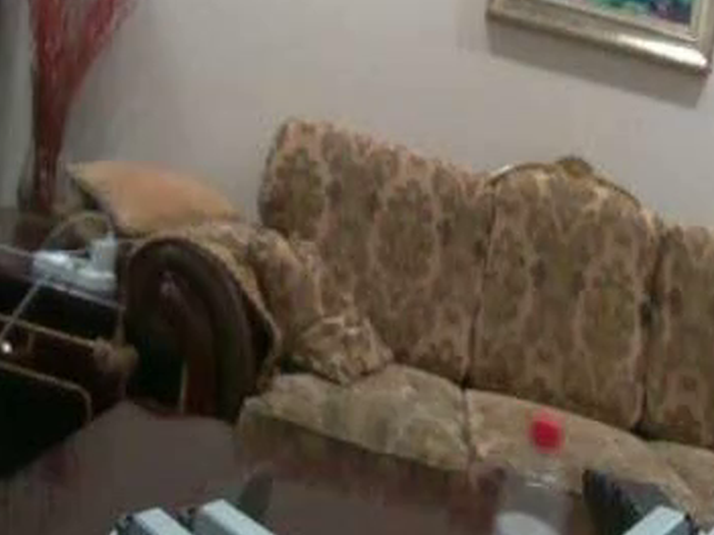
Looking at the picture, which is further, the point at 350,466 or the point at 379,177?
the point at 379,177

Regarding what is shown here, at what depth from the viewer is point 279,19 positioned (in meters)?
2.454

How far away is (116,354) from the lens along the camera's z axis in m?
1.613

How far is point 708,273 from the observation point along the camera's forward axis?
2.004m

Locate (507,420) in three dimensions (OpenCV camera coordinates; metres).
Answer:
(0.402, 0.303, 1.737)

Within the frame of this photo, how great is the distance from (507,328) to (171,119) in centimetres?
137.9

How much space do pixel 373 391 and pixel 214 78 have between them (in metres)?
1.266

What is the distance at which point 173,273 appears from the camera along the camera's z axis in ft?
5.204

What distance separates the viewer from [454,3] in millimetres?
2371

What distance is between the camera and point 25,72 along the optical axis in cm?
259.1

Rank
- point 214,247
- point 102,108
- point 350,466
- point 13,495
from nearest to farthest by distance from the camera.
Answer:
point 13,495, point 350,466, point 214,247, point 102,108

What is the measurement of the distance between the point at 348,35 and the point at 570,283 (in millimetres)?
1045

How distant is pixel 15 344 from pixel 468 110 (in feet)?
5.078

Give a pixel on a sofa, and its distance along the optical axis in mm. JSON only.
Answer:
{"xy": [590, 322], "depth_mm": 2026}

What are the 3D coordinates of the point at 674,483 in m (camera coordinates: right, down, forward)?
(0.776, 0.395, 1.566)

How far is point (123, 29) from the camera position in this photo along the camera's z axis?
2533 mm

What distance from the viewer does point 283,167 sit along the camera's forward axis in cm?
215.0

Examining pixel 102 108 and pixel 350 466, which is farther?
pixel 102 108
